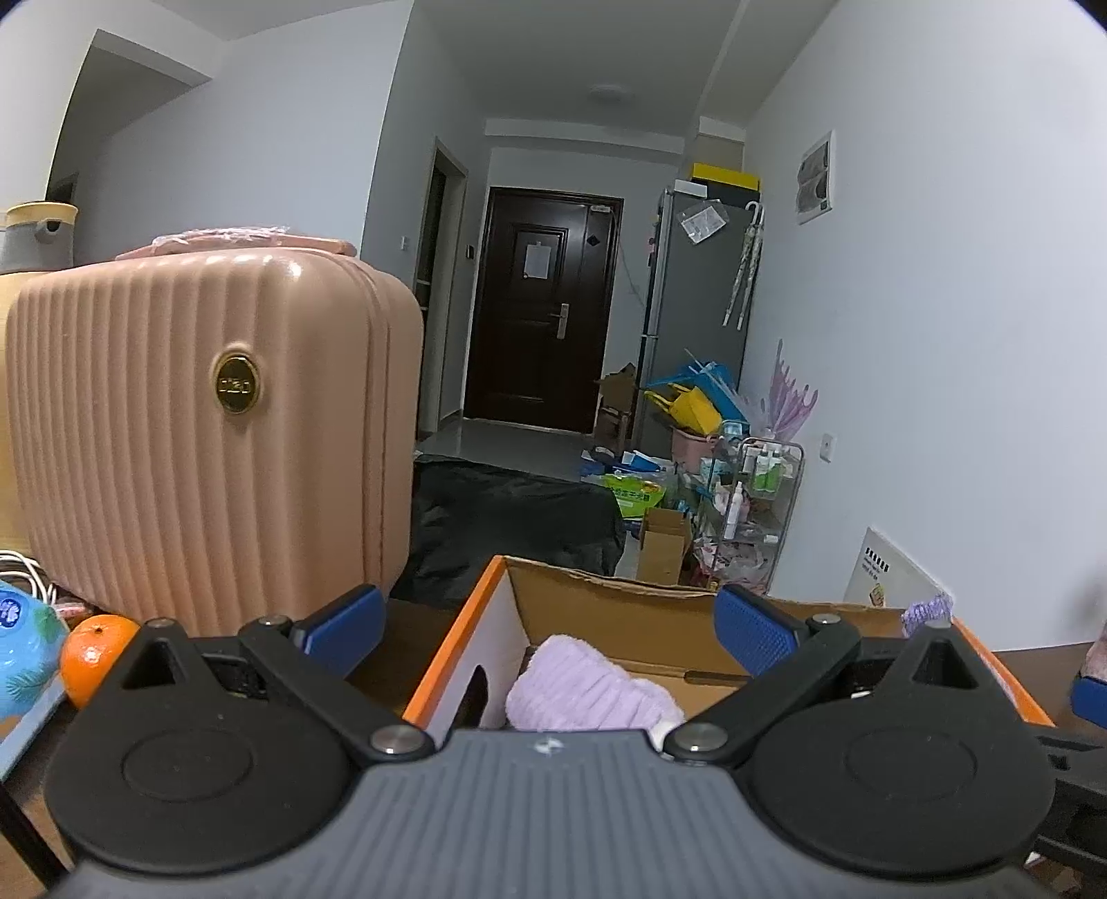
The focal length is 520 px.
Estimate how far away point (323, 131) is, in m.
2.047
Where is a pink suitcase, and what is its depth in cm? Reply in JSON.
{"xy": [213, 413], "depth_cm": 19.6}
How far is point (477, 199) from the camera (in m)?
3.940
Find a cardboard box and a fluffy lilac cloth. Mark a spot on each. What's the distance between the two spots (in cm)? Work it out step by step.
Cardboard box: pixel (666, 529), depth ≈ 191.3 cm
Fluffy lilac cloth: pixel (571, 688), depth ≈ 21.6 cm
Difference across the image ≈ 45.3 cm
Depth difference = 191.3 − 21.6 = 169.7 cm
Straight-line distance = √(difference across the image² + depth difference²) = √(45.3² + 169.7²) = 175.6 cm
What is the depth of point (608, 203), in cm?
405.3
